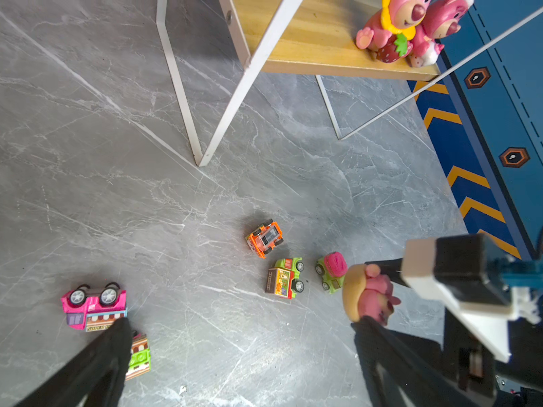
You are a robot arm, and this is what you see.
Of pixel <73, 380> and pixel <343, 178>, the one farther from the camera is pixel <343, 178>.
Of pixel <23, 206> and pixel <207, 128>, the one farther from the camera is pixel <207, 128>.
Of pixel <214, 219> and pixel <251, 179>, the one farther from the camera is pixel <251, 179>.
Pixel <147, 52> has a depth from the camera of 281mm.
